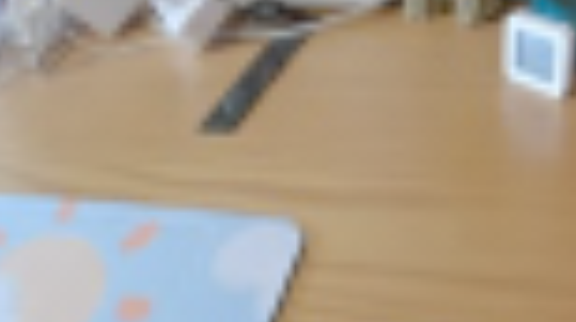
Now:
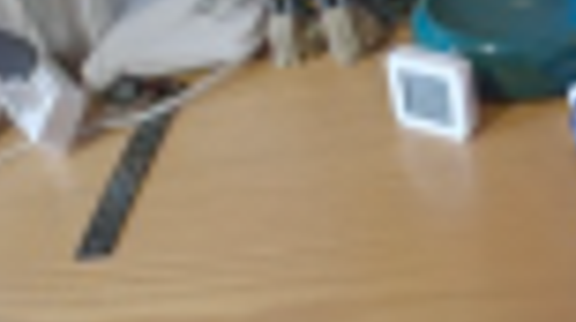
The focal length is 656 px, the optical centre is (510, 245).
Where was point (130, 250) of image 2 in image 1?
[249, 133]
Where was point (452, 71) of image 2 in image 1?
[560, 36]
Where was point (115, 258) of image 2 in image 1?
[234, 136]
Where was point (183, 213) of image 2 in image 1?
[305, 111]
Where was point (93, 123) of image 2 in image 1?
[231, 31]
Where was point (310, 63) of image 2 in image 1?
[436, 20]
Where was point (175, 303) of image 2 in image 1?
[287, 174]
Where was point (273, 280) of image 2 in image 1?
[377, 171]
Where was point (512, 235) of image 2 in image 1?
out of view
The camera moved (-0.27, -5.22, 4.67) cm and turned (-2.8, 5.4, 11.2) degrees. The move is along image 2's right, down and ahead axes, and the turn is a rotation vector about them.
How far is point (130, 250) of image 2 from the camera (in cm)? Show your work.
Same point in image 1: (249, 133)
Lens distortion: too large to triangulate
Estimated depth ≈ 29.2 cm
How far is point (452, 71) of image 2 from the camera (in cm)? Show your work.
Same point in image 1: (560, 36)
Lens distortion: too large to triangulate
Estimated depth ≈ 30.3 cm
